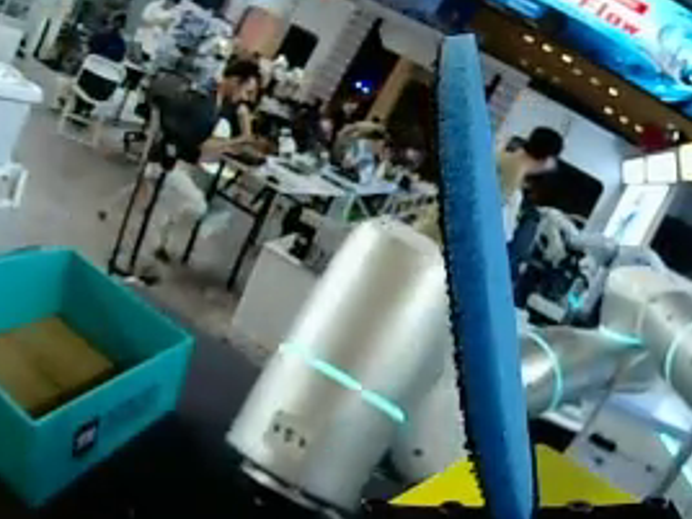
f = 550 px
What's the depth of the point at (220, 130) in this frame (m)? 3.212 metres.
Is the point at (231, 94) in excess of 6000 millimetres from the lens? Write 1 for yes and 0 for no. 0
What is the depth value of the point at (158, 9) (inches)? 205.4 inches.
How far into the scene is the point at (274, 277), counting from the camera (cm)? 278.0 centimetres.
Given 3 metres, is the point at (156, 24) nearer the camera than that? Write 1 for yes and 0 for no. 0
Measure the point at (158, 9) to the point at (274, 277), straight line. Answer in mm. 4027 millimetres.
